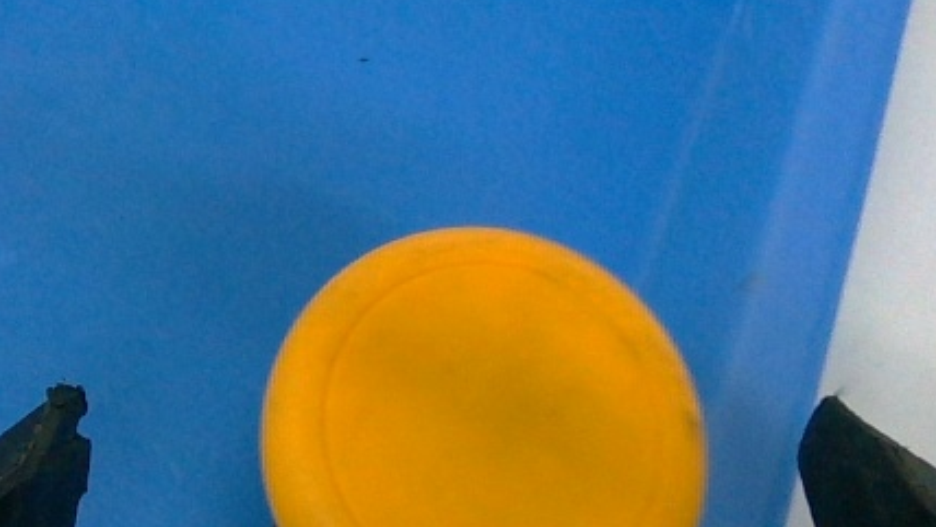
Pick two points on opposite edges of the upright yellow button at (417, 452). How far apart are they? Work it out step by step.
True size ≈ 3.8 cm
Edges: (261, 452), (705, 452)
Size in pixels = 705 - 261 = 444 px
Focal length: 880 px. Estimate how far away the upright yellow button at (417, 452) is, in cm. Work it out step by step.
Depth = focal length × true size / size in pixels = 880 × 3.8 / 444 = 7.5 cm
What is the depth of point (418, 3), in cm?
18.7
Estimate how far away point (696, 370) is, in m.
0.134
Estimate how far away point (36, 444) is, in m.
0.088
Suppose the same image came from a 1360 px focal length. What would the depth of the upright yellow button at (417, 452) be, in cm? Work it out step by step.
Depth = focal length × true size / size in pixels = 1360 × 3.8 / 444 = 11.6 cm
